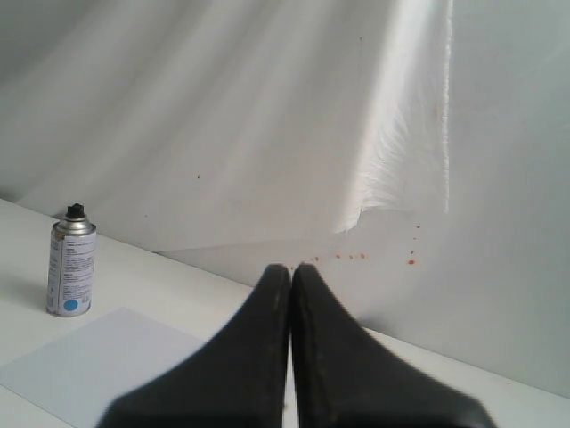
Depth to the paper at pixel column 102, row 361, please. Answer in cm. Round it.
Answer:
Approximately 57 cm
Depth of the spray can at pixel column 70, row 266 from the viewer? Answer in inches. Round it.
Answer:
Approximately 25 in
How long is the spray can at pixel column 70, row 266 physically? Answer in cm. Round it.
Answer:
Approximately 17 cm
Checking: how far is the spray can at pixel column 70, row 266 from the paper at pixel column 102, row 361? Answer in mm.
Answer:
Approximately 148 mm
